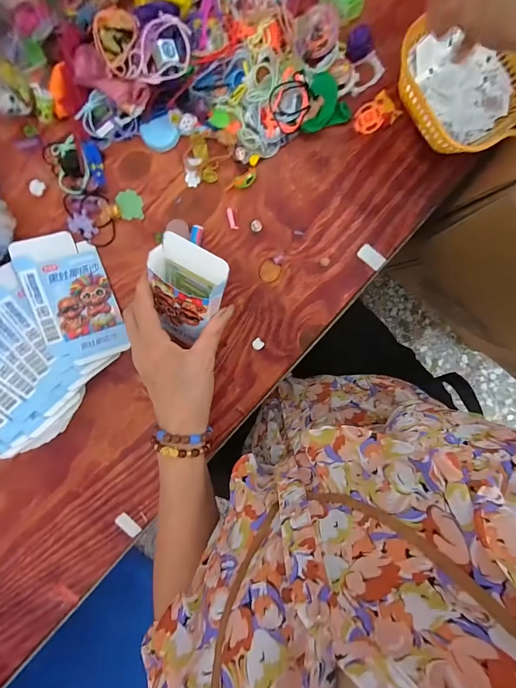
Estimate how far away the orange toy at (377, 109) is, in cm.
37.6
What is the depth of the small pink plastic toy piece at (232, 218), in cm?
39.0
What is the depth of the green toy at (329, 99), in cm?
37.1
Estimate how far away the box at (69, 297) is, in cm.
38.3
